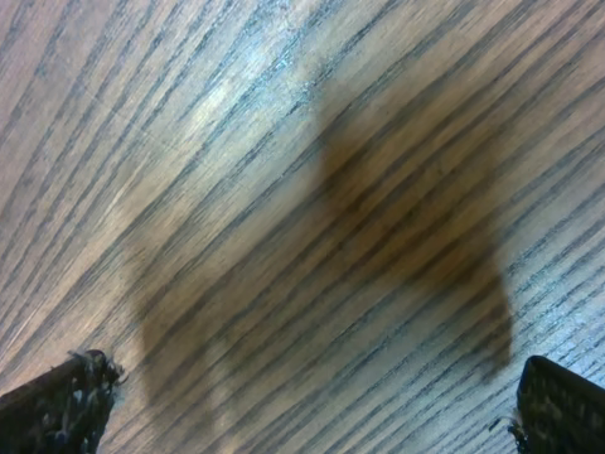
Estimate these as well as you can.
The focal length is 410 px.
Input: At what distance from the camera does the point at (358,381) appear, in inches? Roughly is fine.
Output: About 4 inches from the camera.
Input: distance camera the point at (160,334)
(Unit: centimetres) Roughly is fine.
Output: Maybe 11 centimetres.
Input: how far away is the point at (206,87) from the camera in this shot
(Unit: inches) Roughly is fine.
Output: About 4 inches from the camera.
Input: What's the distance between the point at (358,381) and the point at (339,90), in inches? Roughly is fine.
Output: ~3 inches
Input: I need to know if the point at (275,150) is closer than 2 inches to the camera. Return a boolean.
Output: False
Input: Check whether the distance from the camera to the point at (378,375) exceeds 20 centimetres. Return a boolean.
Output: False
